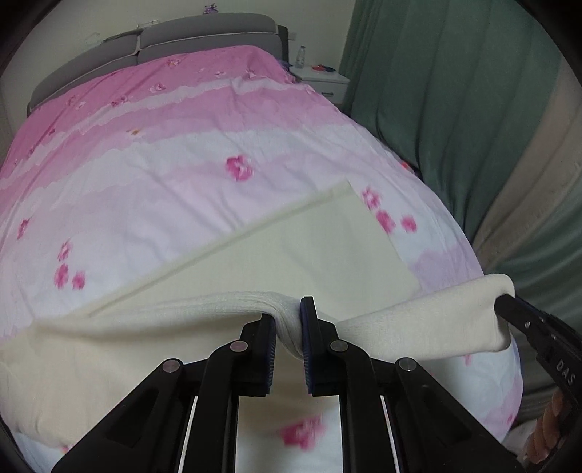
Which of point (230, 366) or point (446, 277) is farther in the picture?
point (446, 277)

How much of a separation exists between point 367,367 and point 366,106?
5.580ft

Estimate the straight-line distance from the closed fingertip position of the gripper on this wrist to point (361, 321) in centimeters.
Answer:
5.6

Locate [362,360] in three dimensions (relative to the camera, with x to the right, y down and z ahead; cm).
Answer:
(2.7, 4.1, 7.0)

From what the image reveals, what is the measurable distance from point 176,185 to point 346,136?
1.299 feet

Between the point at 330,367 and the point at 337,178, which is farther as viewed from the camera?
the point at 337,178

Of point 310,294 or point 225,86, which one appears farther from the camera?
point 225,86

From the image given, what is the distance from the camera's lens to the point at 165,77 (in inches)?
24.32

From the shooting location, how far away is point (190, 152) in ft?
1.30

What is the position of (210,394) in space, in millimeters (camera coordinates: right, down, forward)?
(-24, 45, 54)

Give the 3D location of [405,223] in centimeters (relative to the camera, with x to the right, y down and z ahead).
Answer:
(21.3, -4.2, 36.8)

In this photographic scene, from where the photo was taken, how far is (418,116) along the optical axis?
3.375 feet

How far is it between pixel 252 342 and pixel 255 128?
19.82 inches

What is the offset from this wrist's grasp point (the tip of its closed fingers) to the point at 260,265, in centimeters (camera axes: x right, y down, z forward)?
(-3.6, -0.9, 16.6)

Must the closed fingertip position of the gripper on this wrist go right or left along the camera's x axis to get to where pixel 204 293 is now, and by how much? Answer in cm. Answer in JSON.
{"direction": "left", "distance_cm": 10.6}

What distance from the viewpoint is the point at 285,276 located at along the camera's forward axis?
29.5 cm

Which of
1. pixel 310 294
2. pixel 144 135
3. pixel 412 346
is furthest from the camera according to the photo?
pixel 144 135

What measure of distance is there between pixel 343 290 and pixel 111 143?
624 millimetres

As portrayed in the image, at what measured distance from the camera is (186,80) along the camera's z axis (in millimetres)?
620

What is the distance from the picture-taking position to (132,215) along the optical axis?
0.31 metres

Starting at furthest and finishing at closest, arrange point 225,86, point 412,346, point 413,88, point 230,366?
1. point 413,88
2. point 225,86
3. point 412,346
4. point 230,366

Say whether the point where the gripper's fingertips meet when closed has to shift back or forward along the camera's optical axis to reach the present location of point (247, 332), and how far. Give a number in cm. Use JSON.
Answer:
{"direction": "back", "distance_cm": 3.8}

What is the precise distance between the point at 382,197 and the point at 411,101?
116.5 cm

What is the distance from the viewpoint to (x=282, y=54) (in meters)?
1.06

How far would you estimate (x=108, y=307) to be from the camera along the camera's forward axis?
0.22m

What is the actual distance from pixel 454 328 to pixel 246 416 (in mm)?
245

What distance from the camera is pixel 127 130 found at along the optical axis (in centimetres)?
41.5
